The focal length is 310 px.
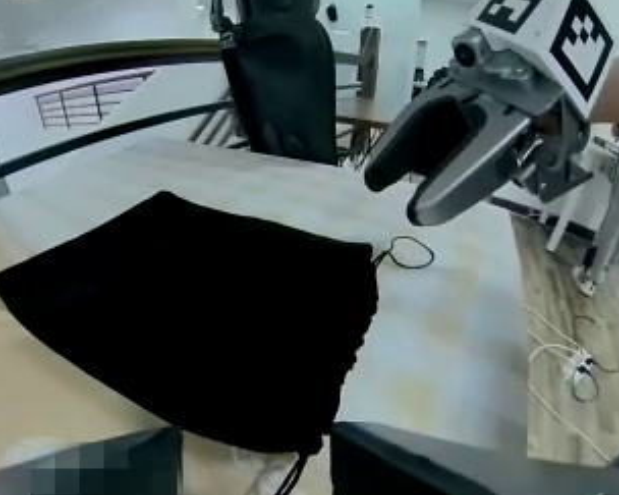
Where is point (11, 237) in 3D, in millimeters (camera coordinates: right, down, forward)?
(-388, -24, 293)

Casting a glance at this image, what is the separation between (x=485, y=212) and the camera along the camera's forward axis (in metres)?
0.43

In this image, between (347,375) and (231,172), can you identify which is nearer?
(347,375)

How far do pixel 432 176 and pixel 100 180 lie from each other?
20.73 inches

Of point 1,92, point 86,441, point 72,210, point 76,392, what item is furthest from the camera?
point 1,92

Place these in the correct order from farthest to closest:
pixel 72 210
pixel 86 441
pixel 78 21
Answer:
pixel 78 21 > pixel 72 210 > pixel 86 441

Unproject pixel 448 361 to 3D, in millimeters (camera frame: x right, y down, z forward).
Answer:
(99, 77, 201)

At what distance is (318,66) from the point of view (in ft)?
1.48

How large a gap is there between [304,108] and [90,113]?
5.56 m

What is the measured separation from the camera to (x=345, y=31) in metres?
4.18

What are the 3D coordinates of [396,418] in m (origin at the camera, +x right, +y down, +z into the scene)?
(0.053, 0.097, 0.162)

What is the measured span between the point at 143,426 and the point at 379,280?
218mm

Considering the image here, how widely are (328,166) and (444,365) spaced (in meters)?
0.43

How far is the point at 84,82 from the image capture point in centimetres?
398.3

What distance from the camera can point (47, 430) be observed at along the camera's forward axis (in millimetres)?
119

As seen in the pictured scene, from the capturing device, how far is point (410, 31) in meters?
4.04

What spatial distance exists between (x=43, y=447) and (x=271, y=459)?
0.13 metres

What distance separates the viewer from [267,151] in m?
0.83

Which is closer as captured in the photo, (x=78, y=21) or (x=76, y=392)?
(x=76, y=392)

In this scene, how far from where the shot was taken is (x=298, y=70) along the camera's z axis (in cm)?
49.0

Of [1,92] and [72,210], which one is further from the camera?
[1,92]

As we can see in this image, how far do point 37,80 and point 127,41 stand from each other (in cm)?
27.9

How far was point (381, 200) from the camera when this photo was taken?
0.43 meters
